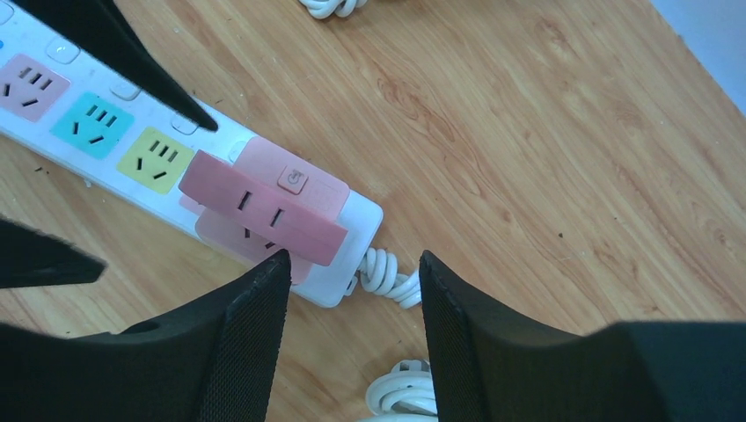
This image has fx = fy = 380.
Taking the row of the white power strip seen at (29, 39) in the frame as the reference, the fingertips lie below it.
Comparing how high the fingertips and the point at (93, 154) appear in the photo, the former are lower.
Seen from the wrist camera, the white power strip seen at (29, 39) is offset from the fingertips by 202 mm left.
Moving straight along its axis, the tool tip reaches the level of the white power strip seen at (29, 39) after 145 mm.
